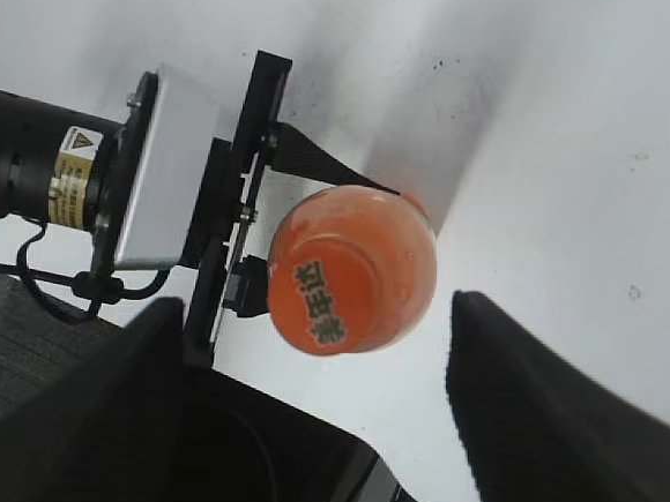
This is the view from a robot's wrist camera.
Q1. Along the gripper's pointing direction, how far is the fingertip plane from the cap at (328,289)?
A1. 2.5 centimetres

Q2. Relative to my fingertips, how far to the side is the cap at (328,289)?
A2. right by 0.3 centimetres

